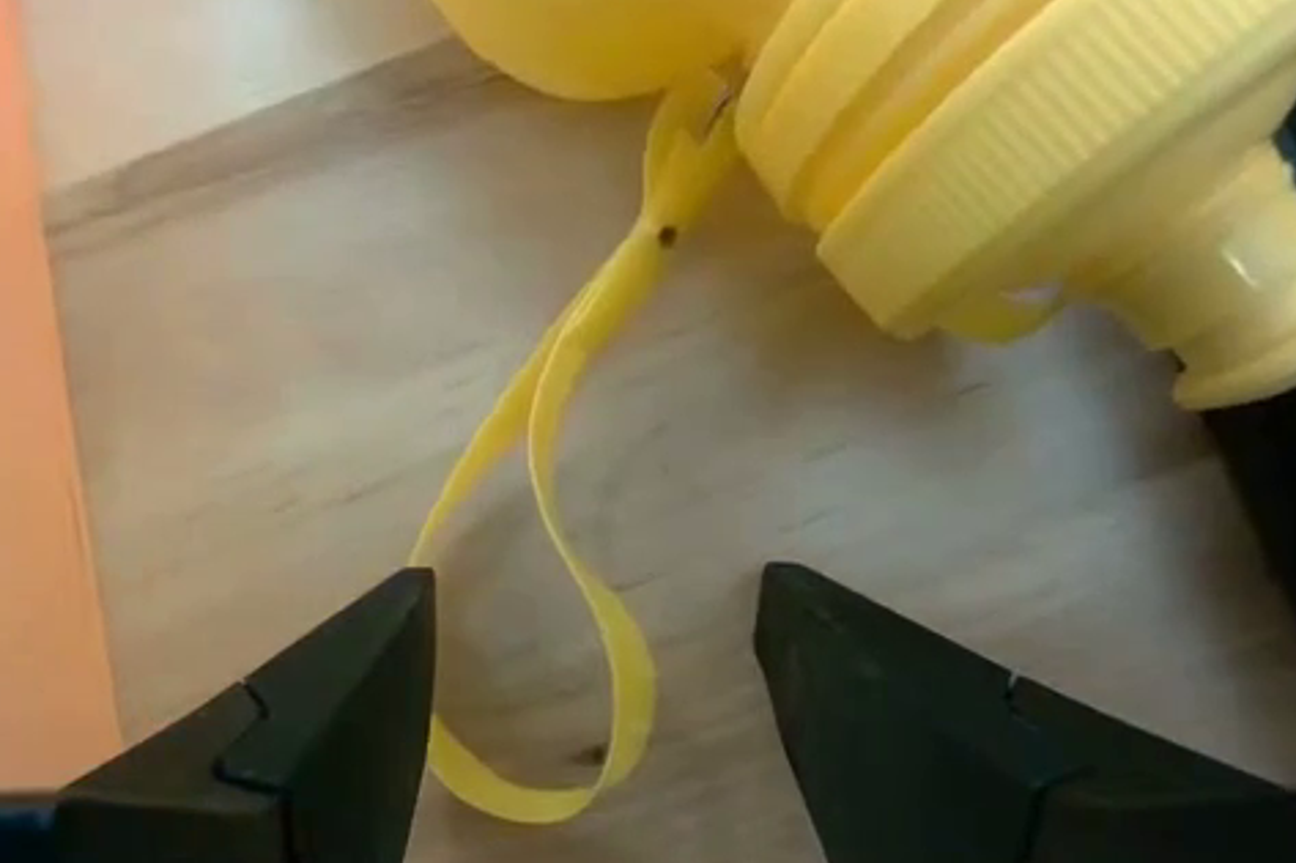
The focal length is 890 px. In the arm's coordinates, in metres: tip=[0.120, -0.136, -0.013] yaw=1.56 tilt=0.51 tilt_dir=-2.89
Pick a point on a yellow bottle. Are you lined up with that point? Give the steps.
Yellow bottle: at (1009, 127)
Spot straight below the gripper: (616, 620)
Error right in the picture ≈ 0.032 m
Error up in the picture ≈ 0.037 m
Picture right, in the arm's axes = (cos(yaw), sin(yaw)) = (cos(1.56), sin(1.56)) = (0.011, 1.000)
Picture up, in the arm's axes = (-sin(yaw), cos(yaw)) = (-1.000, 0.011)
Move = error right × picture right + error up × picture up = 0.032 × (0.011, 1.000) + 0.037 × (-1.000, 0.011) = (-0.037, 0.032) m
Target = tip + move = (0.120, -0.136) + (-0.037, 0.032) = (0.083, -0.104) m
Length of the move = √((-0.037)² + 0.032²) = 0.049 m
Lined up (within 0.02 m)? 0.049 ≥ 0.02, so no
